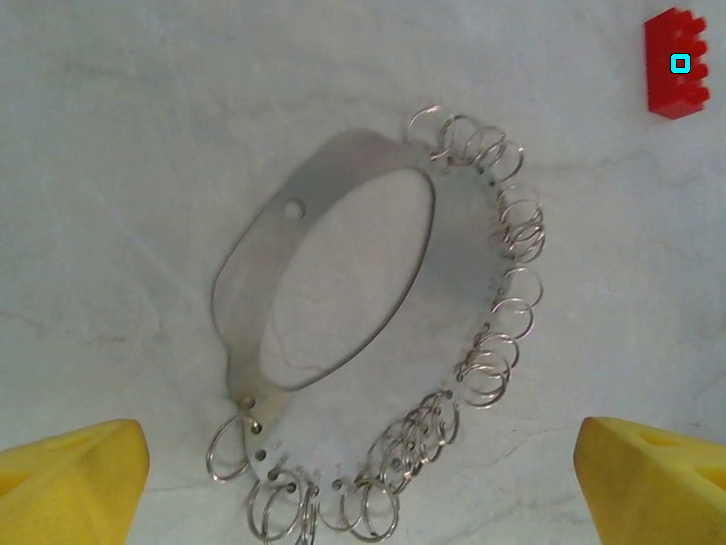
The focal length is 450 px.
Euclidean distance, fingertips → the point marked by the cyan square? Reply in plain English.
33.7 cm away.
